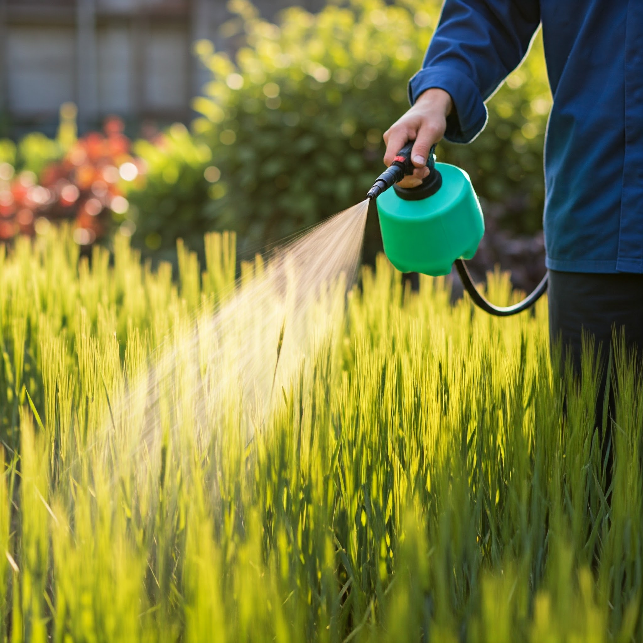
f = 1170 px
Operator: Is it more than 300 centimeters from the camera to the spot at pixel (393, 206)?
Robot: nope
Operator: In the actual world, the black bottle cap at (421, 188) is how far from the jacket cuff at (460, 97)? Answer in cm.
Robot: 16.8 centimeters
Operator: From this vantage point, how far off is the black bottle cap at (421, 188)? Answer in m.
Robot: 1.823 meters
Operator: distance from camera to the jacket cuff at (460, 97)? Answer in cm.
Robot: 185.9 centimeters
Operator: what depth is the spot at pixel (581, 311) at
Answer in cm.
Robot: 186.1 centimeters
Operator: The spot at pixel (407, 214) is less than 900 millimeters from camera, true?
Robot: nope
